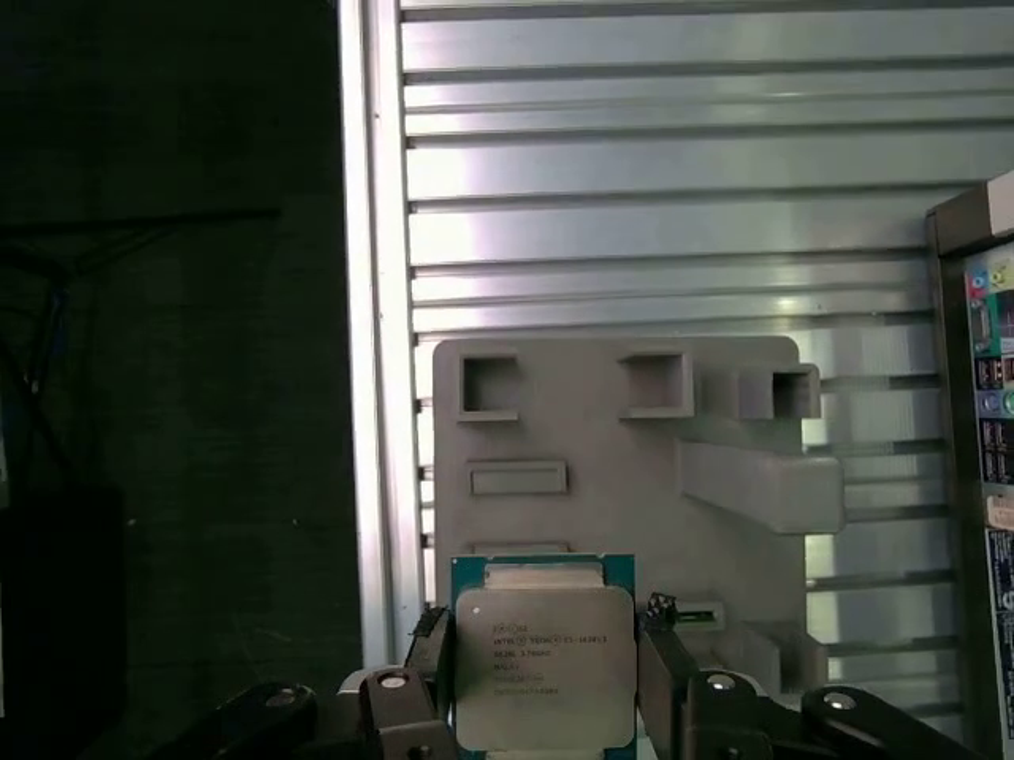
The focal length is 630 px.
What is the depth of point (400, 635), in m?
0.369
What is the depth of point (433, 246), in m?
0.378
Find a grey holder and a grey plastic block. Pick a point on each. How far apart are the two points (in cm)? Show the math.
Grey holder: pixel (653, 450), depth ≈ 36.9 cm
Grey plastic block: pixel (794, 494), depth ≈ 23.0 cm
Gap across the image ≈ 2.0 cm
Depth gap = 36.9 - 23.0 = 13.9 cm
Total distance = √(gap across the image² + depth gap²) = √(2.0² + 13.9²) = 14.0 cm
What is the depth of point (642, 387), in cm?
36.9
